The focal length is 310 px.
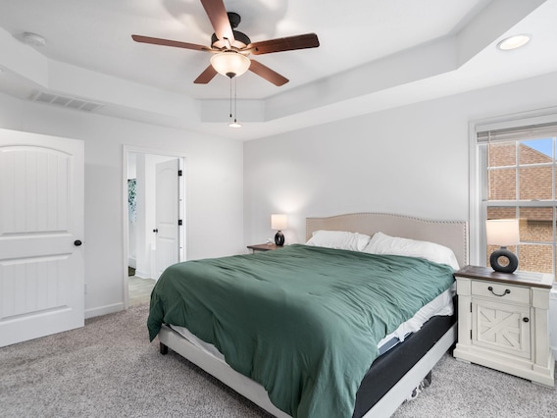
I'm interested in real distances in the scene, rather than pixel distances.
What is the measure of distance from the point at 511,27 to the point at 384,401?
242 cm

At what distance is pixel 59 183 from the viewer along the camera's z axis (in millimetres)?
3257

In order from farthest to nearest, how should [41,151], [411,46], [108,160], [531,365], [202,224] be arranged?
[202,224]
[108,160]
[41,151]
[411,46]
[531,365]

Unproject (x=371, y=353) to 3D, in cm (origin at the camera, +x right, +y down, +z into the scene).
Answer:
(45, 70, 147)

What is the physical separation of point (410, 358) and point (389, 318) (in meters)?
0.42

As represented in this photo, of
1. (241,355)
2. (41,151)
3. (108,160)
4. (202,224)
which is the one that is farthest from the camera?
(202,224)

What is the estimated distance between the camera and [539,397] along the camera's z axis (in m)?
1.98

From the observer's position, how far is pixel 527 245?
2734mm

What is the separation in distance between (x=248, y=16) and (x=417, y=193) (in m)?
2.40

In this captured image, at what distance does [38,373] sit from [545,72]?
4.76 meters

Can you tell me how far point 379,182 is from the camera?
3653 mm

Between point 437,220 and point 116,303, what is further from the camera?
point 116,303

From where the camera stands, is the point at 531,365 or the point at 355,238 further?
the point at 355,238

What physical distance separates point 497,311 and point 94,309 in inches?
163

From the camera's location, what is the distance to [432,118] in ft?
10.5

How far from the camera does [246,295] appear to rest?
1885 mm

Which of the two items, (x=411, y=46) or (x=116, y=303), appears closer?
(x=411, y=46)

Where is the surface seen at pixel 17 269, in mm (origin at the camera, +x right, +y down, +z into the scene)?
(-2468, 571, 3004)

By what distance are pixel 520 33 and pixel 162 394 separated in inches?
135

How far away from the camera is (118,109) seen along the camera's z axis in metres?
3.58

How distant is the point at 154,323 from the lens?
8.58ft

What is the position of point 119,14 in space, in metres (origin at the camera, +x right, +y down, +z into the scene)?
(-1.16, -1.42, 2.28)

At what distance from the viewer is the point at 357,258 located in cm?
292
